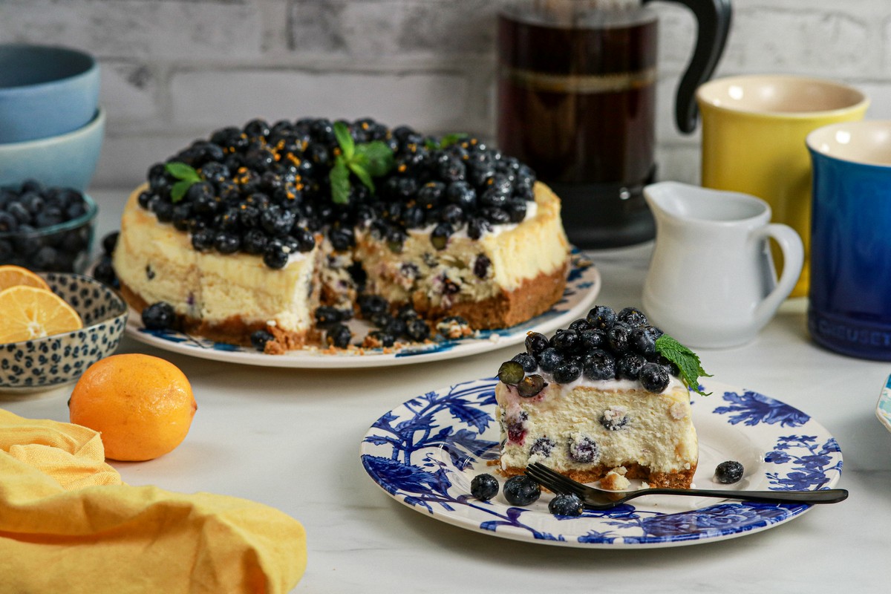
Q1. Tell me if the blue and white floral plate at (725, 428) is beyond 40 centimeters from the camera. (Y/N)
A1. Y

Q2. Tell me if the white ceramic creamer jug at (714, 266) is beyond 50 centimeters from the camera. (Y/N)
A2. Y

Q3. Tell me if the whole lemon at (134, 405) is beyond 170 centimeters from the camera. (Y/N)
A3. N

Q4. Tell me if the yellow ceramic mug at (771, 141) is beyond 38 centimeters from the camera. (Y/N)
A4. Y

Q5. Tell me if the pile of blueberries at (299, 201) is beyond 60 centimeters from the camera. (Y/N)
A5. Y

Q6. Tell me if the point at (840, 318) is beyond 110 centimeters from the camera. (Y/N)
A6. N

